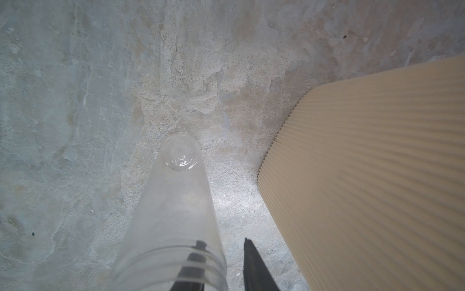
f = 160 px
You point straight at the cream ribbed bin @ (377, 176) after moving 10 cm to the right and 3 cm up.
The image puts the cream ribbed bin @ (377, 176) at a depth of 10 cm.
